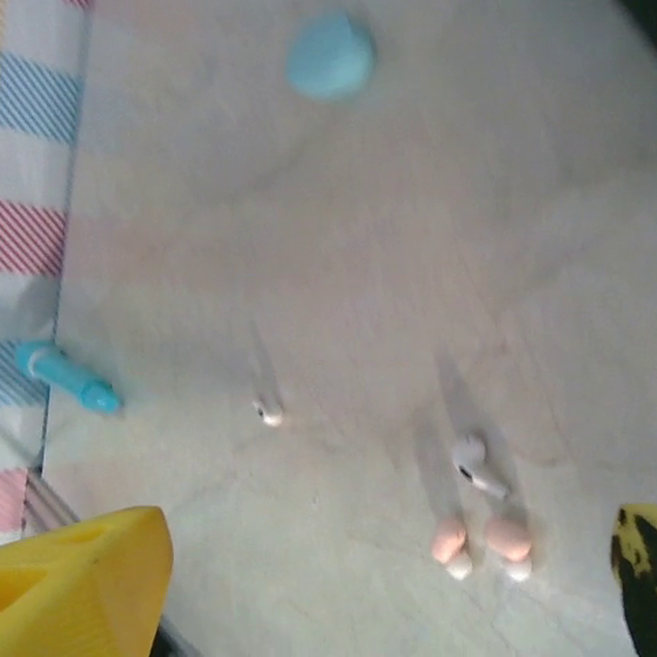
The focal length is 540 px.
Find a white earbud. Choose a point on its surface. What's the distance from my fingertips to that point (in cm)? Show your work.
Where the fingertips would meet: at (389, 533), depth ≈ 9.3 cm
White earbud: at (467, 455), depth ≈ 24.6 cm
Forward = object depth - fingertip depth = 24.6 - 9.3 = 15.3 cm
Right of the fingertips ≈ 3.8 cm
Down from the fingertips ≈ 2.2 cm
Straight-line distance = √(forward² + right² + down²) = √(15.3² + 3.8² + 2.2²) = 15.9 cm
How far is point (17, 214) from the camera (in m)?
0.672
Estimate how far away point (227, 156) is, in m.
0.417
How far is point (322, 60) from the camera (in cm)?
30.8
